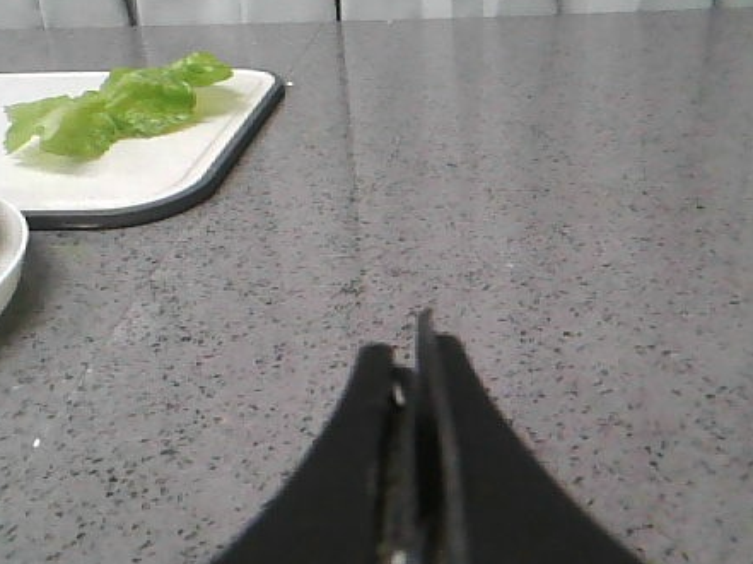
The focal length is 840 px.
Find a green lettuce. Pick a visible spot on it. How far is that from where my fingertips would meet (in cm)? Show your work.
Where the fingertips would meet: at (417, 406), depth ≈ 11.7 cm
Green lettuce: at (149, 101), depth ≈ 50.0 cm
Forward = object depth - fingertip depth = 50.0 - 11.7 = 38.3 cm
Right of the fingertips ≈ -14.9 cm
Down from the fingertips ≈ -7.6 cm
Total distance = √(forward² + right² + down²) = √(38.3² + (-14.9)² + (-7.6)²) = 41.8 cm
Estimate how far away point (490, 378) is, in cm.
27.5
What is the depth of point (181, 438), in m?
0.256
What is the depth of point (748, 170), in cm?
42.1
